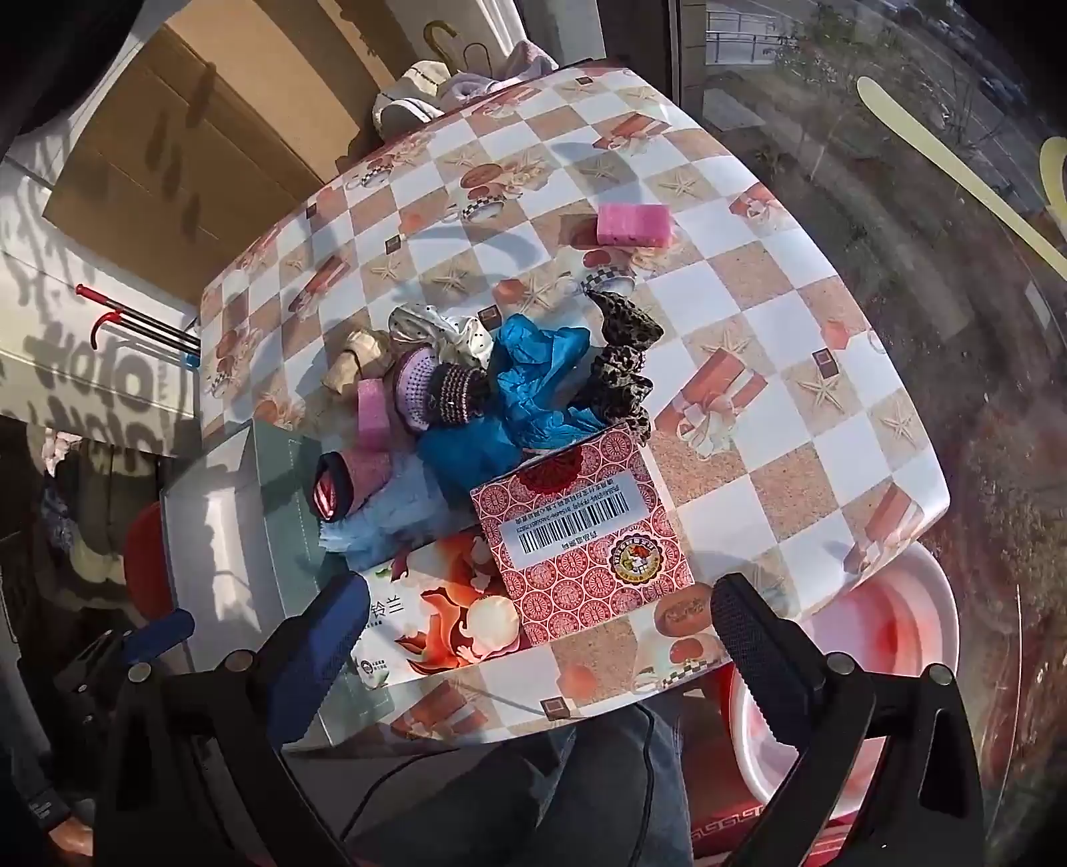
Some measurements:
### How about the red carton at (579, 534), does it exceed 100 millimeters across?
no

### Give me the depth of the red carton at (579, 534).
171 millimeters

